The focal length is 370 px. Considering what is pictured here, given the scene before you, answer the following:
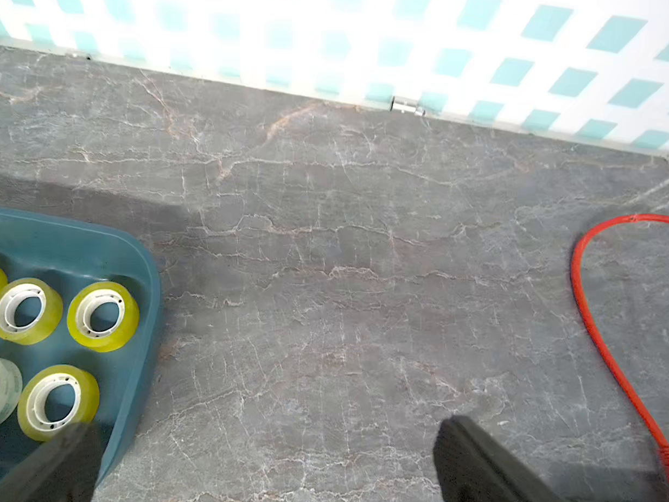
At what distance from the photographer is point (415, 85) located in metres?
0.43

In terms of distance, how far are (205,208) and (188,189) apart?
0.03m

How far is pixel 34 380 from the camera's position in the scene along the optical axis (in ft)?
0.74

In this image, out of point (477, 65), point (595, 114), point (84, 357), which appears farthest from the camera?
point (595, 114)

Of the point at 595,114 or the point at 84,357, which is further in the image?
the point at 595,114

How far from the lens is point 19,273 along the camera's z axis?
26.6cm

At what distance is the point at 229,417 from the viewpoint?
0.855ft

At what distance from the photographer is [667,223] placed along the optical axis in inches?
16.38

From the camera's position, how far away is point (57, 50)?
0.39 m

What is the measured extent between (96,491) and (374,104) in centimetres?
43.8

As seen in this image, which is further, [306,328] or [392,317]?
[392,317]

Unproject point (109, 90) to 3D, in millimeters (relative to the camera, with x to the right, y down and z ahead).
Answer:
(-248, -166, 360)

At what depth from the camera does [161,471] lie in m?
0.24

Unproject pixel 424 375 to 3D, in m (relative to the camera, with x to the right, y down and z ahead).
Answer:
(0.067, 0.091, 0.305)

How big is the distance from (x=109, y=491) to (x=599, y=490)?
34.1 centimetres

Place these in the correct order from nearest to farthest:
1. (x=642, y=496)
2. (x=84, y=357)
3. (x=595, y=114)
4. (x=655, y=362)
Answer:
(x=84, y=357) → (x=642, y=496) → (x=655, y=362) → (x=595, y=114)

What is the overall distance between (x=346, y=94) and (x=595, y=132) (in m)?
0.28

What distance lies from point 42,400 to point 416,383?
0.28m

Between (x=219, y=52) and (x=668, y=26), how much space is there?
42.2 centimetres

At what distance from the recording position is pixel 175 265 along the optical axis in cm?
29.8

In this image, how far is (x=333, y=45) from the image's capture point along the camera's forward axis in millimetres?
394

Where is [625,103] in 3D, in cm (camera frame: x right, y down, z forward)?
(29.6, -14.4, 44.2)

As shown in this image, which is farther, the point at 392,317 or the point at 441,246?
the point at 441,246
